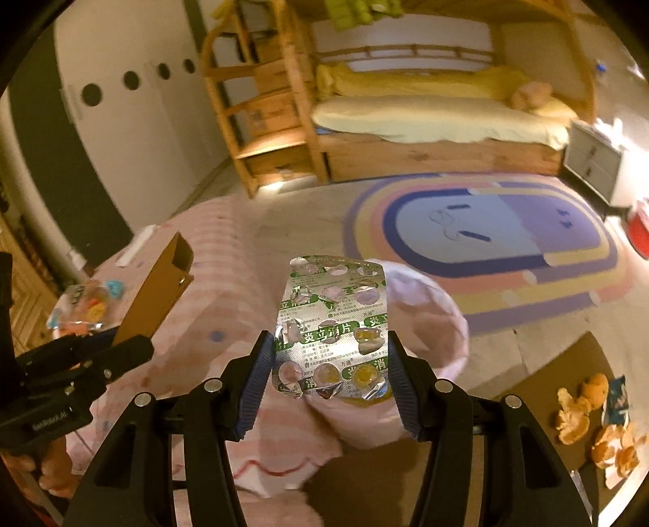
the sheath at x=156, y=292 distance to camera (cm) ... 14.3
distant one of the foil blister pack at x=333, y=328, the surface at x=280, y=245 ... surface at x=280, y=245
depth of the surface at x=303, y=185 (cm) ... 134.8
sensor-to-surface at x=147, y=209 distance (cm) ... 121.7
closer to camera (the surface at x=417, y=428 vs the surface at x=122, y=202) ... surface at x=417, y=428
